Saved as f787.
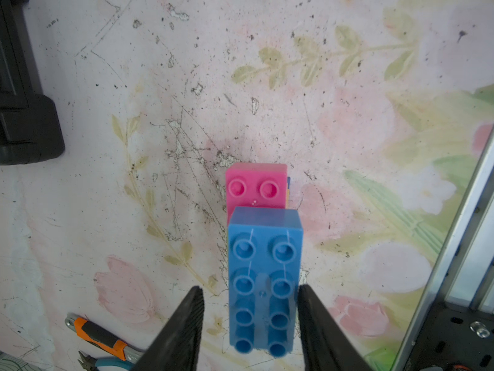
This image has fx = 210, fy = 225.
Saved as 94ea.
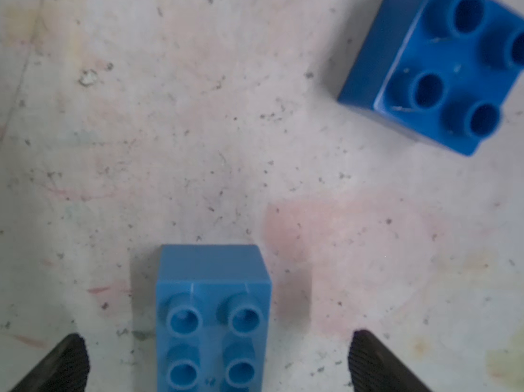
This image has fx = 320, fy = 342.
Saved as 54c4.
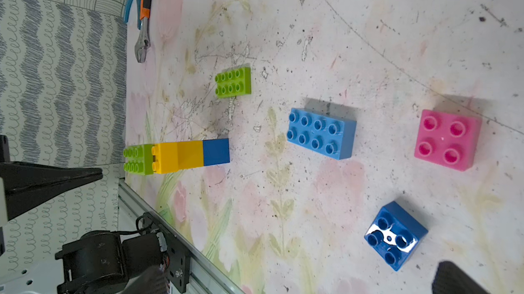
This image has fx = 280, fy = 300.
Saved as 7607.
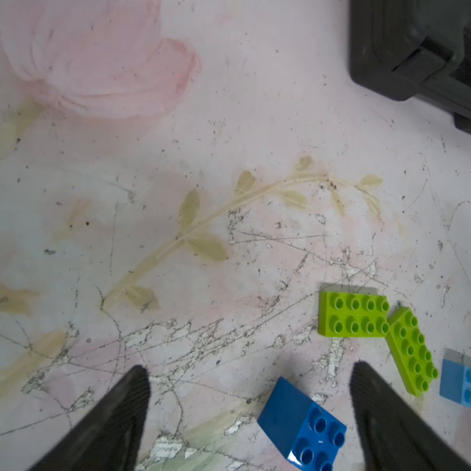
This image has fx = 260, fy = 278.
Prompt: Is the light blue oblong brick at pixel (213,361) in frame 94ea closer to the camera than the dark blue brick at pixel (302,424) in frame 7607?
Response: Yes.

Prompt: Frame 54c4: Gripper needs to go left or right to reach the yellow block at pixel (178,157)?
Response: left

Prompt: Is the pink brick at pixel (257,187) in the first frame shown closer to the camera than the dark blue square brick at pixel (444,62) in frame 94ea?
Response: No.

